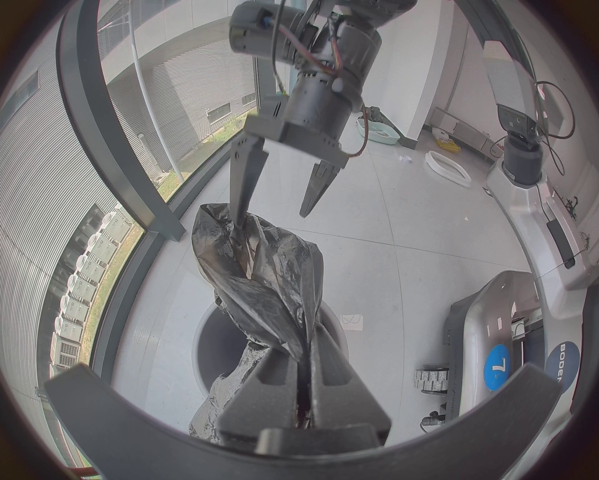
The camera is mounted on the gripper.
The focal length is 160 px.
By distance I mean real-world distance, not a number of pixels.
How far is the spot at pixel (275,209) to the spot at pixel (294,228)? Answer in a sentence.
In the real scene, the spot at pixel (275,209) and the spot at pixel (294,228) are separated by 13.1 cm, point to point.
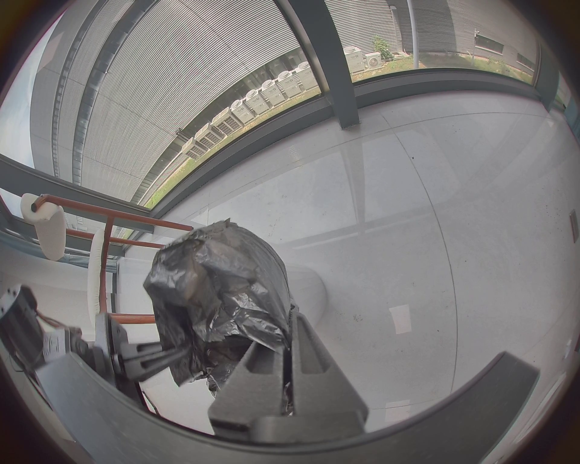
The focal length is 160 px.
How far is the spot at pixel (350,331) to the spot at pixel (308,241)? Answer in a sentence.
In the real scene, the spot at pixel (350,331) and the spot at pixel (308,241) are separated by 26.1 cm, point to point.
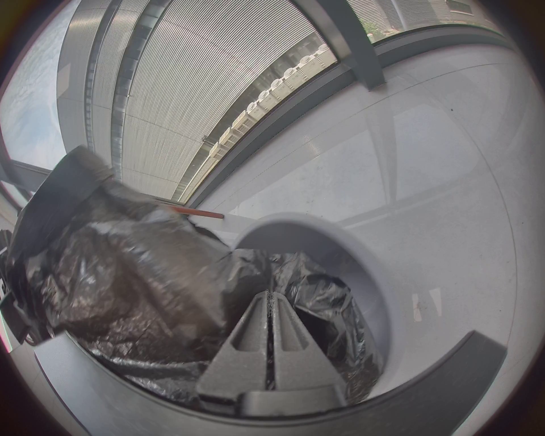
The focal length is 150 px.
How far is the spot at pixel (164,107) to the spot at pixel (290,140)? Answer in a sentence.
In the real scene, the spot at pixel (164,107) and the spot at pixel (290,140) are separated by 55.5 cm, point to point.
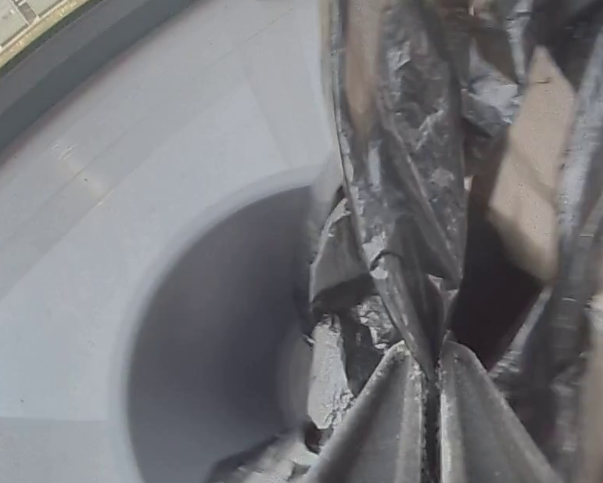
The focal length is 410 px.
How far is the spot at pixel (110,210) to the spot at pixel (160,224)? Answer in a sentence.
In the real scene, the spot at pixel (110,210) and the spot at pixel (160,224) are separated by 7.6 cm, point to point.
